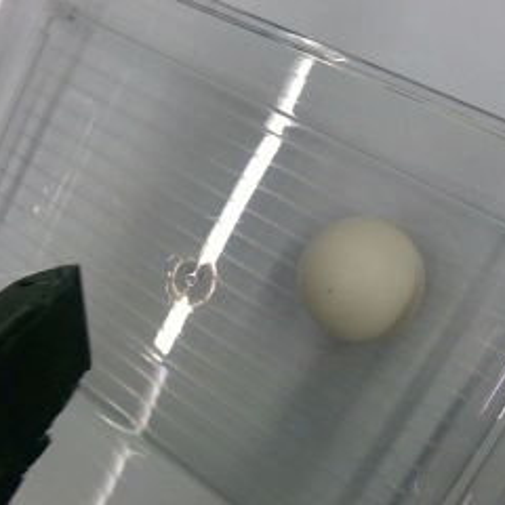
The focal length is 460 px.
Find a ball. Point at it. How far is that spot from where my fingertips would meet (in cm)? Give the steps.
Where the fingertips would meet: pixel (308, 283), depth ~ 11.4 cm
Ball: pixel (360, 280), depth ~ 15.2 cm
Ahead = object depth - fingertip depth = 15.2 - 11.4 = 3.8 cm
Right of the fingertips ~ 2.1 cm
Down from the fingertips ~ 0.2 cm
Distance = sqrt(ahead**2 + right**2 + down**2) = sqrt(3.8**2 + 2.1**2 + 0.2**2) = 4.3 cm
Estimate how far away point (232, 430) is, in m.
0.194
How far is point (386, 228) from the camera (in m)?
0.160
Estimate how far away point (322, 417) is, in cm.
18.2
